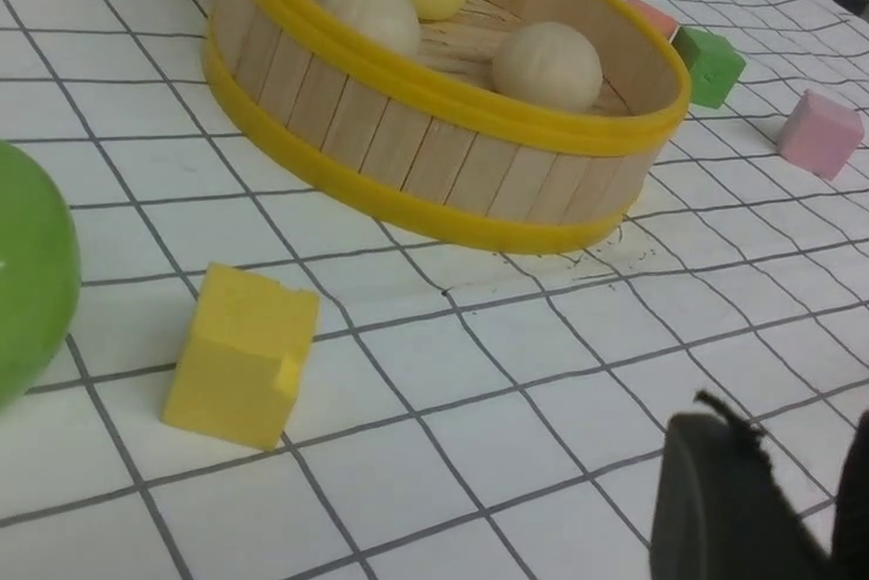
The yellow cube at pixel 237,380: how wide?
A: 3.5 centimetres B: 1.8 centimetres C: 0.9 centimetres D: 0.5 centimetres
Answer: A
